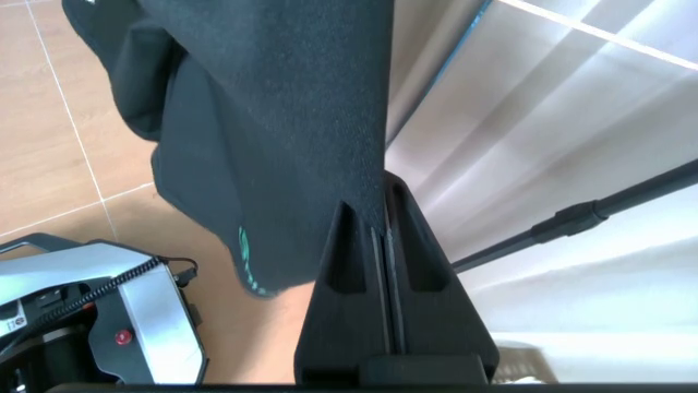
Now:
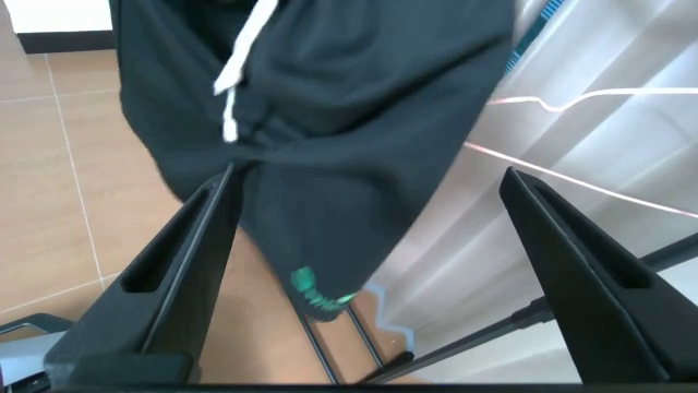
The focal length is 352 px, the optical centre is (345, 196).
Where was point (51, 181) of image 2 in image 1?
[37, 100]
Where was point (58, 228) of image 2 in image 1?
[51, 149]
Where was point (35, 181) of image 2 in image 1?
[19, 100]
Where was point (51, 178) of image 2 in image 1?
[36, 96]
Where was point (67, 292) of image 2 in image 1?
[69, 213]
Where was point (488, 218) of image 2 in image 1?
[510, 123]
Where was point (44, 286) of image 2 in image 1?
[46, 208]
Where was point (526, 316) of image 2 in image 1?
[547, 229]
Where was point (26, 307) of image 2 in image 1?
[30, 228]
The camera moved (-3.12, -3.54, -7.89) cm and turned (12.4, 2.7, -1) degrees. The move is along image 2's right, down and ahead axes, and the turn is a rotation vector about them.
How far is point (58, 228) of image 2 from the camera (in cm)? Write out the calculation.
Match in image 1: (51, 149)
Lens distortion: small
With the camera's turn undone = (51, 149) rotated by (-12.4, -2.7, 1) degrees = (24, 220)
Parallax in x = 24 − 58 = -34 px
Pixels from centre = 24 − 345 = -321 px
Depth = (focal length × move right − pixels from centre × move ahead) / parallax = (352 × (-3.12) − (-321) × (-7.89)) / (-34) = (-1098.24 − 2532.69) / (-34) = -3630.93 / (-34) = 106.8 cm
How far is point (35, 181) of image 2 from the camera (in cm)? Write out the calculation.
Match in image 1: (19, 100)
Lens distortion: small
With the camera's turn undone = (19, 100) rotated by (-12.4, -2.7, 1) degrees = (1, 170)
Parallax in x = 1 − 35 = -34 px
Pixels from centre = 1 − 345 = -344 px
Depth = (focal length × move right − pixels from centre × move ahead) / parallax = (352 × (-3.12) − (-344) × (-7.89)) / (-34) = (-1098.24 − 2714.16) / (-34) = -3812.4 / (-34) = 112.1 cm
